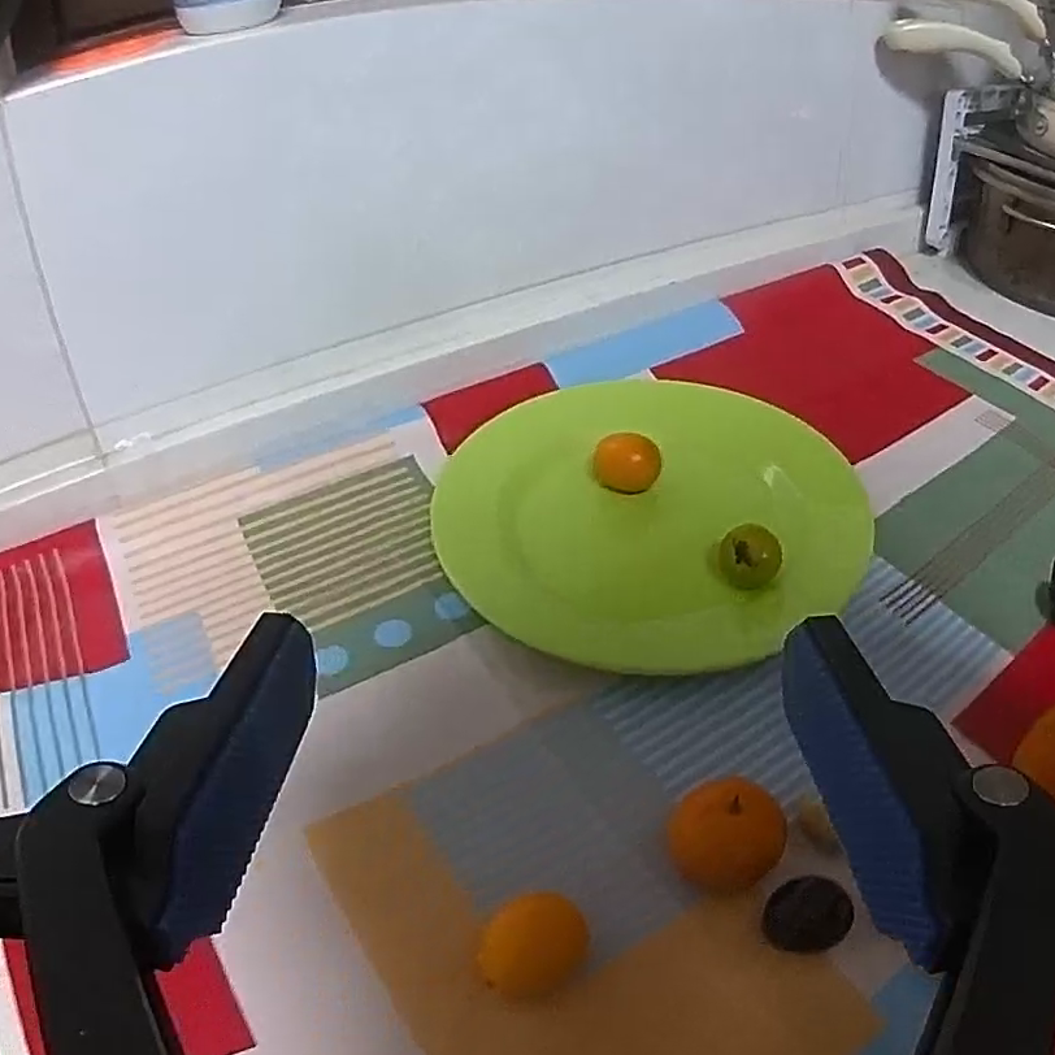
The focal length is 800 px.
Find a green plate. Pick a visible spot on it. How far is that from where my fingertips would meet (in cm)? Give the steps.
Where the fingertips would meet: pixel (546, 626), depth ≈ 13.1 cm
Green plate: pixel (597, 578), depth ≈ 36.5 cm
Forward = object depth - fingertip depth = 36.5 - 13.1 = 23.4 cm
Right of the fingertips ≈ 2.3 cm
Down from the fingertips ≈ 3.9 cm
Total distance = √(forward² + right² + down²) = √(23.4² + 2.3² + 3.9²) = 23.8 cm
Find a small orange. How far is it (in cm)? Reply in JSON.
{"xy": [726, 830], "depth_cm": 22.7}
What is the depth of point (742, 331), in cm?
55.6
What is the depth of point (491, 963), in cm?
20.1
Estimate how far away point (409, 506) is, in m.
0.42
